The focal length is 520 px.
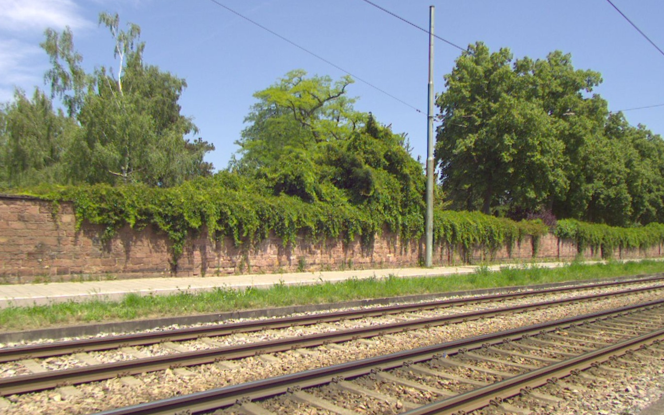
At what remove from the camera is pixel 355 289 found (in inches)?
490

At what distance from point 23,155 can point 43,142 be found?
5.93ft

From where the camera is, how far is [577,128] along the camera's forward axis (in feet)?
127

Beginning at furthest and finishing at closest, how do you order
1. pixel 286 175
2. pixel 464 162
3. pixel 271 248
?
pixel 464 162
pixel 286 175
pixel 271 248

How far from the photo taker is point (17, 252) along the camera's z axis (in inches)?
471

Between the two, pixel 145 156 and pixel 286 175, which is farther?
pixel 145 156

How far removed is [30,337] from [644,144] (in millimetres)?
71398

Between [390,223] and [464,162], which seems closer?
[390,223]

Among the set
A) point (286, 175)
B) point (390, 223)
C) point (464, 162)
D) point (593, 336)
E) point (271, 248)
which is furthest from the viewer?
point (464, 162)

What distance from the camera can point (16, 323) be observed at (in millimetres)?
6979

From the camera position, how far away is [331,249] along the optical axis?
20.1 m

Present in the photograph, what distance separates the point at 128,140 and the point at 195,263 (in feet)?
51.5

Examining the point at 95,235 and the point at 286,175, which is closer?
the point at 95,235

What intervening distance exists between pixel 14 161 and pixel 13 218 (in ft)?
102

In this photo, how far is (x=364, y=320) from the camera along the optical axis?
10.2 m

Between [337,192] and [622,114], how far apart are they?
1869 inches

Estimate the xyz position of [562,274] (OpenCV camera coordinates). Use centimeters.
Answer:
(876, 250, 2079)

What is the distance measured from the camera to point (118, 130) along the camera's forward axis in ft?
91.3

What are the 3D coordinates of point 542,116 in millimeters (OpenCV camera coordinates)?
(13622, -5667, 35994)

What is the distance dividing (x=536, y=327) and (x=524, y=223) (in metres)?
24.6

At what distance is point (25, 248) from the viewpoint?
12090 mm

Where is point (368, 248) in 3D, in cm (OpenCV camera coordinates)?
(146, 166, 2172)

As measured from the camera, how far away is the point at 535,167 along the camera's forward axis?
37.9 meters
